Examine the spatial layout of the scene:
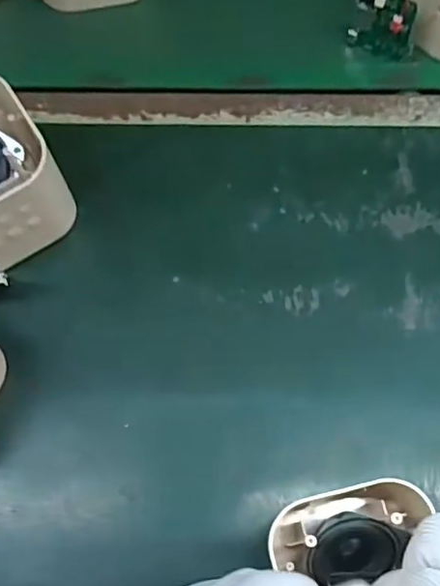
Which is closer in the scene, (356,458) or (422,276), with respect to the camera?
(356,458)

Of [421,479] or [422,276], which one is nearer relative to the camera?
[421,479]

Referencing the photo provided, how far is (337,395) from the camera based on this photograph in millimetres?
355

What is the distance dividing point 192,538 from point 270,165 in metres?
0.258

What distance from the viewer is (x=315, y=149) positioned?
1.403 feet

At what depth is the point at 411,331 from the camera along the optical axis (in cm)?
36.9

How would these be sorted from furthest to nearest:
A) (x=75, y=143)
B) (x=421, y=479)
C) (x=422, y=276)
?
(x=75, y=143), (x=422, y=276), (x=421, y=479)

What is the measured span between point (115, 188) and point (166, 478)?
203 millimetres

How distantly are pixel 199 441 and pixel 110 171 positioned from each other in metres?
0.199

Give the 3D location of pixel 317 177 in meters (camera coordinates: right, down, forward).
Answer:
(0.068, -0.075, 0.418)

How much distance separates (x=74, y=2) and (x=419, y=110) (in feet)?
0.874

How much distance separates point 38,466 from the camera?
1.141 ft

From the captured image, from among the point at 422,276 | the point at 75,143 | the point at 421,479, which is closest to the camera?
the point at 421,479

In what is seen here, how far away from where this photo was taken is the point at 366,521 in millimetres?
279

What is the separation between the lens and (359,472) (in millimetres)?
331

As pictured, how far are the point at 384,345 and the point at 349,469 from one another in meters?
0.085

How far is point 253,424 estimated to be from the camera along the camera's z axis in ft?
1.149

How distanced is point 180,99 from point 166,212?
0.091 meters

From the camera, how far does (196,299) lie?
38.7 centimetres

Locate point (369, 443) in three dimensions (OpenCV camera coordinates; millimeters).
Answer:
(94, 94, 341)

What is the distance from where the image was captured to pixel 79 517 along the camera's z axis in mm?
329

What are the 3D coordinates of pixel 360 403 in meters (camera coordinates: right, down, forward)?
(0.090, 0.071, 0.352)
